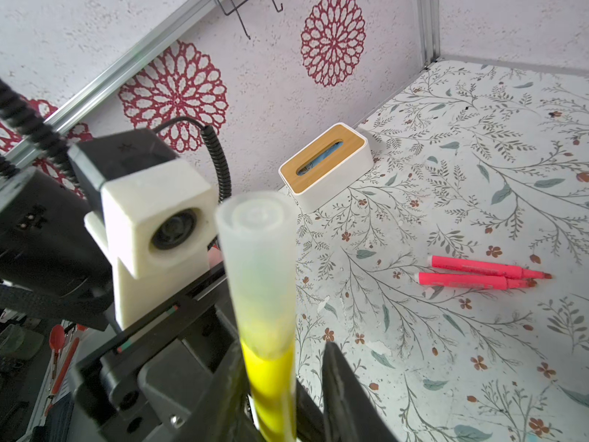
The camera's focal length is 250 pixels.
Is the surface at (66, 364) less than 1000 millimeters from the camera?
yes

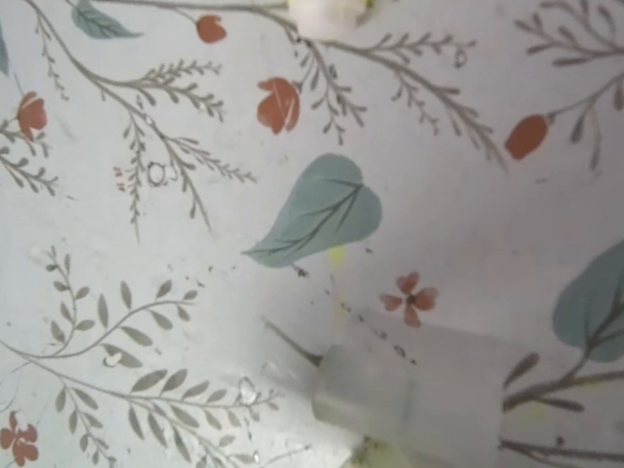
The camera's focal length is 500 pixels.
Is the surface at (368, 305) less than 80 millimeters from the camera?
no

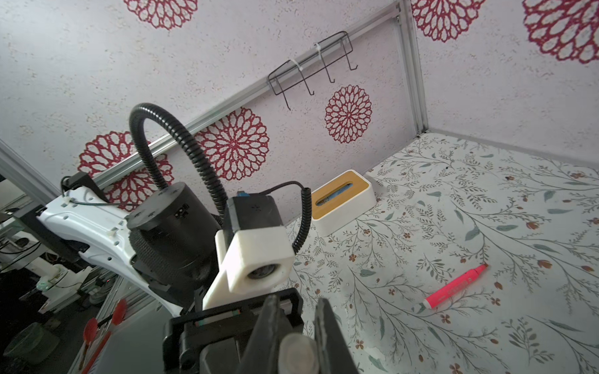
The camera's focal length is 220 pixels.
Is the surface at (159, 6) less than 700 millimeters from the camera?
yes

